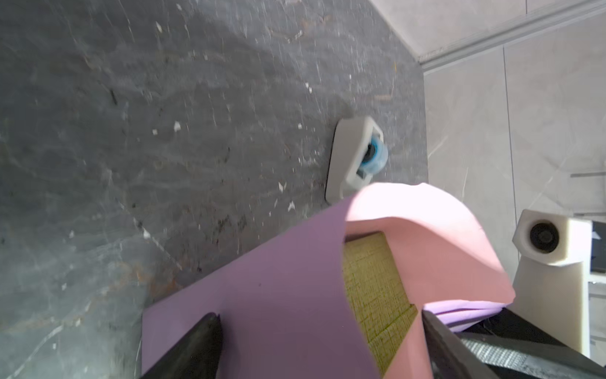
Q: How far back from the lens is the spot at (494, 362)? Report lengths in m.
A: 0.113 m
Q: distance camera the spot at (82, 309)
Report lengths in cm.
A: 15.5 cm
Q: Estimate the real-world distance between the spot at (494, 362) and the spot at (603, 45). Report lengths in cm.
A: 71.8 cm
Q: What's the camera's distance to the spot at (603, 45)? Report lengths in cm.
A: 45.6 cm
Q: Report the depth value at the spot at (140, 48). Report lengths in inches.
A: 7.2 in
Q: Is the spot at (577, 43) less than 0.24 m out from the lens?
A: no
